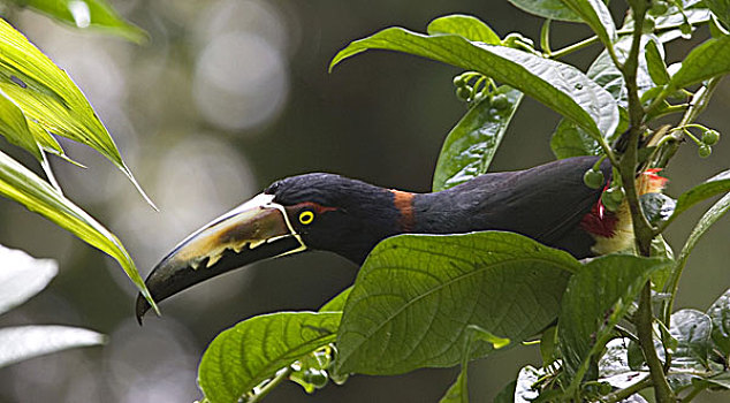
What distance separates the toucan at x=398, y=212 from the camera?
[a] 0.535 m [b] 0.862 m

b

